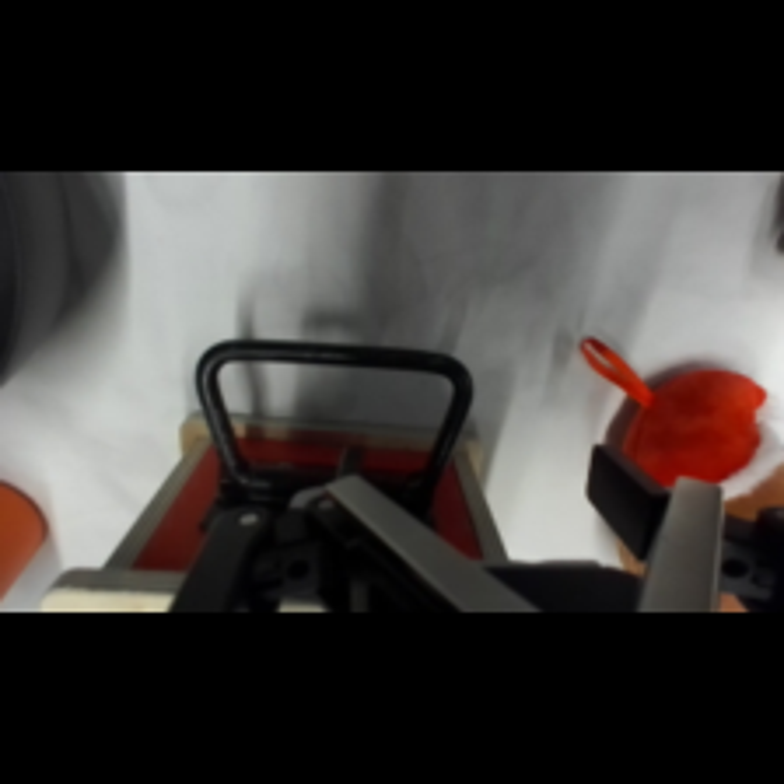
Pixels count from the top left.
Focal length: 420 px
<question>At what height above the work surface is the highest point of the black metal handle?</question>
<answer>56 millimeters</answer>
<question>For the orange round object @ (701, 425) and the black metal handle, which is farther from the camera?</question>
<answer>the orange round object</answer>
